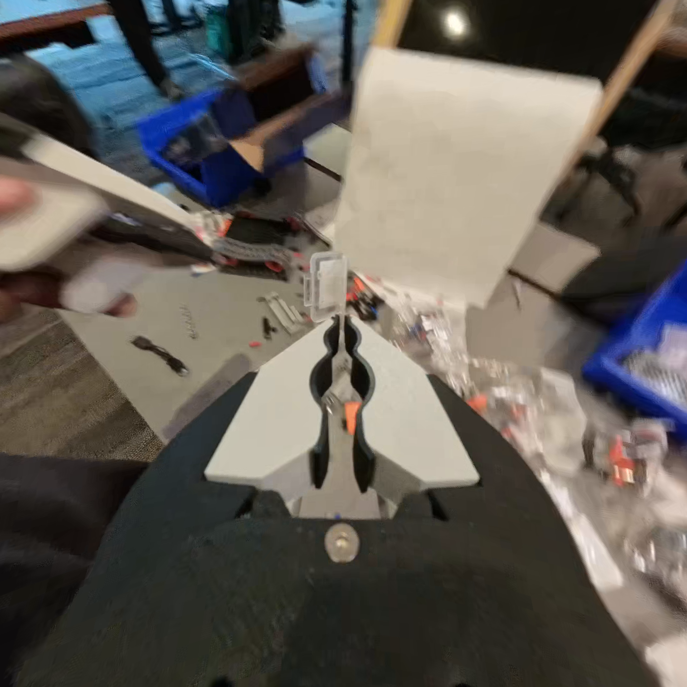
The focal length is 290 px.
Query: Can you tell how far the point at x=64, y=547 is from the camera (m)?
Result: Approx. 0.261m
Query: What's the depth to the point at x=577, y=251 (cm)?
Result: Approx. 54.6cm
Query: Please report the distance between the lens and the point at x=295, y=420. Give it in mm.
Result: Approx. 78mm
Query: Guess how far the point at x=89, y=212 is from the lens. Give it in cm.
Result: Approx. 12.5cm
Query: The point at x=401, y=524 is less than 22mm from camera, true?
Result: No
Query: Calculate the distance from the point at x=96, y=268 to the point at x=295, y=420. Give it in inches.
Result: Approx. 6.1in
